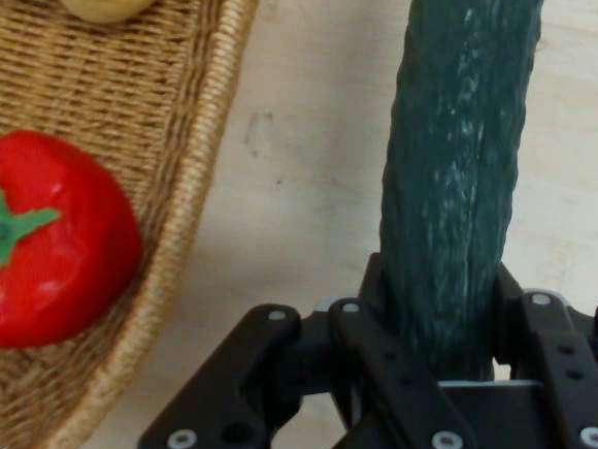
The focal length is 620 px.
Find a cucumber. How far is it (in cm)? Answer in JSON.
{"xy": [472, 32], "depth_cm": 15.2}
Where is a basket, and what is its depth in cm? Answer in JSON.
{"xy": [138, 90], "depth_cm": 28.7}
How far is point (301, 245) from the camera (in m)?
0.27
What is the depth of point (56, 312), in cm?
21.5
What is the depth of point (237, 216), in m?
0.27
